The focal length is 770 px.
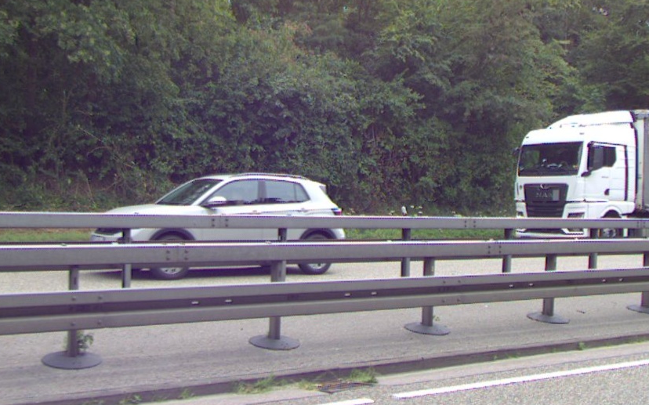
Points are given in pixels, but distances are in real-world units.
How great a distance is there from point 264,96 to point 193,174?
3.66m

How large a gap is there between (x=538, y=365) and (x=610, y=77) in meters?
38.2

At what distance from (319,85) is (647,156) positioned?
10.7 meters

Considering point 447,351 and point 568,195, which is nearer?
point 447,351

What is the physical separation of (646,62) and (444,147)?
1376 centimetres

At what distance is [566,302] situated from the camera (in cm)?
1057

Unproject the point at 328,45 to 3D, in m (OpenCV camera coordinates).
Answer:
(0.08, -6.65, 34.18)

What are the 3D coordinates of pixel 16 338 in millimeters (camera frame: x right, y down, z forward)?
(-2763, 1174, 6718)

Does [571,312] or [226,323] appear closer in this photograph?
[226,323]

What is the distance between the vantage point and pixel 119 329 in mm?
7334

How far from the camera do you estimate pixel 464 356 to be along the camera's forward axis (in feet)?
25.5

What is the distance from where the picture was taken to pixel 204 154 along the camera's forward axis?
26483 mm

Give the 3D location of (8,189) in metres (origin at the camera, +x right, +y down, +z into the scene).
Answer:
(-9.44, -0.39, 22.28)

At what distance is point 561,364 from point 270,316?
273cm

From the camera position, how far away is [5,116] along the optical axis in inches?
891

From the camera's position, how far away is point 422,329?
27.5ft

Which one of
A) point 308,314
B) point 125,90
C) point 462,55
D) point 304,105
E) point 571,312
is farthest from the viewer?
point 462,55

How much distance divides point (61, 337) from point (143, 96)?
21805 mm

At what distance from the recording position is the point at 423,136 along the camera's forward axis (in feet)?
103

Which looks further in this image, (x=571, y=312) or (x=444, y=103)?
(x=444, y=103)

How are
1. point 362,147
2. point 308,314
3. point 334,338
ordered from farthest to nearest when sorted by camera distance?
point 362,147 > point 308,314 > point 334,338

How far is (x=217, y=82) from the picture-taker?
1070 inches

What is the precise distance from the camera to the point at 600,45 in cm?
4357
